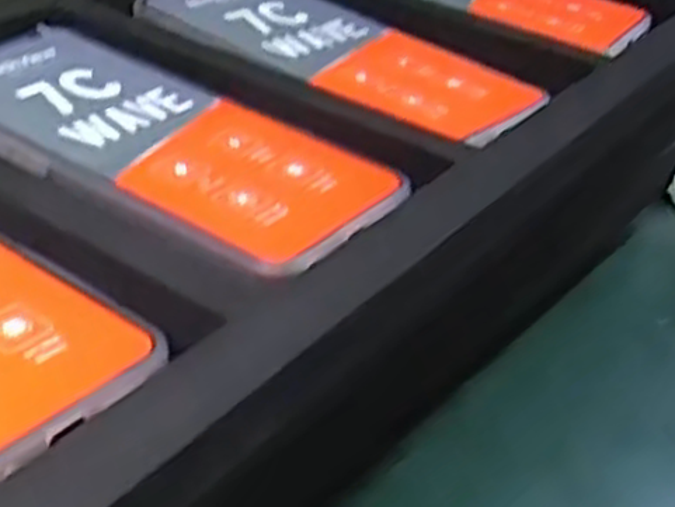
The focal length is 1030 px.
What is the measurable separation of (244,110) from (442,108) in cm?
7.6

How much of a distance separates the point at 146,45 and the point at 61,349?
7.40 inches

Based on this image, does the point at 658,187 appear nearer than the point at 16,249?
No

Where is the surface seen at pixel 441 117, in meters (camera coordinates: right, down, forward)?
(0.037, -0.048, 0.376)

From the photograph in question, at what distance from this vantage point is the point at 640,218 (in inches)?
21.35

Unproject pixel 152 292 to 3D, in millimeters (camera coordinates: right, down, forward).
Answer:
(-47, 10, 257)

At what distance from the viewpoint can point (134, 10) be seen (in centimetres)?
43.1

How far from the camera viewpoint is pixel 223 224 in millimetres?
300

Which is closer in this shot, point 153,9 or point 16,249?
point 16,249

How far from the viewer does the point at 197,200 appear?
30.8 centimetres

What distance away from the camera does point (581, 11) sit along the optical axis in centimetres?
48.6

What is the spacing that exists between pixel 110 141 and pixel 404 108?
0.351 feet

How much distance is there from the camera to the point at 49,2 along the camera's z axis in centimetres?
40.7

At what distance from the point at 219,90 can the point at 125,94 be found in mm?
34

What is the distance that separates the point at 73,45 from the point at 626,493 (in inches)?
10.29

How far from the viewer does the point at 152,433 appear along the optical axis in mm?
216

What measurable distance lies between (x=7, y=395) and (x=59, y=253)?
2.16 inches

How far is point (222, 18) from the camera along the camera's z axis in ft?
1.422

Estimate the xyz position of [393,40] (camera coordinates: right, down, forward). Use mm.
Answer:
(23, -87, 430)

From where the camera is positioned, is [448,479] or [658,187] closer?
[448,479]

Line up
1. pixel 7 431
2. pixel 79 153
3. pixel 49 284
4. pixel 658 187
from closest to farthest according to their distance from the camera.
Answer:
pixel 7 431
pixel 49 284
pixel 79 153
pixel 658 187

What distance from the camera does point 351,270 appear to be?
0.273 m

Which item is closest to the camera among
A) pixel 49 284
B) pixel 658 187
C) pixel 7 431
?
pixel 7 431
